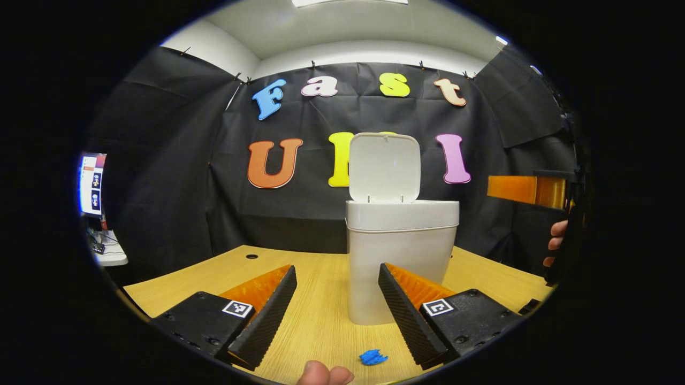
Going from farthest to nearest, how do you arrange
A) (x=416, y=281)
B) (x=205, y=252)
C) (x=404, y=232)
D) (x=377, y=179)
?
1. (x=205, y=252)
2. (x=377, y=179)
3. (x=404, y=232)
4. (x=416, y=281)

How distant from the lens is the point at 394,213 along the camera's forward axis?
21.0 cm

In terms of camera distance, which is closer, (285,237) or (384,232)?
(384,232)

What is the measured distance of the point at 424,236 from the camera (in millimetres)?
212

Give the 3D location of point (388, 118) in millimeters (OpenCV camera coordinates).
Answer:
(241, -446, 753)

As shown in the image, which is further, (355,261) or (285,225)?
(285,225)

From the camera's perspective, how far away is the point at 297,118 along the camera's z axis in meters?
0.779

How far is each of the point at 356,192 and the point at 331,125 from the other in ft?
1.713

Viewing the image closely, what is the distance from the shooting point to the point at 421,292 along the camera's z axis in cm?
9.3

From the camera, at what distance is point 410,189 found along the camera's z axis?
409 millimetres

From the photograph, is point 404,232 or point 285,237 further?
point 285,237

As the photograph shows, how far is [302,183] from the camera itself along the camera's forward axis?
0.752 meters

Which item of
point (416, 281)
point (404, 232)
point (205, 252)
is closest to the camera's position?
point (416, 281)

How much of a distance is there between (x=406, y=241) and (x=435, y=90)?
3.517 feet

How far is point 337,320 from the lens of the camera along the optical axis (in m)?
0.267

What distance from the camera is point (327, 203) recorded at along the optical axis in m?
0.738

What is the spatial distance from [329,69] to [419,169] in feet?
3.082

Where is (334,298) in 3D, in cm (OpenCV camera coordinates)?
(-1.5, 28.8, 35.6)

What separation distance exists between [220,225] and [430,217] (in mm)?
953

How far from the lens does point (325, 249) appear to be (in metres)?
0.734

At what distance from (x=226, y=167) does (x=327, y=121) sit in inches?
23.81

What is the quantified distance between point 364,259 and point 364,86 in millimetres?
968

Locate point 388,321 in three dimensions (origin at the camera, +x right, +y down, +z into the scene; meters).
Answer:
(0.091, 0.266, 0.231)
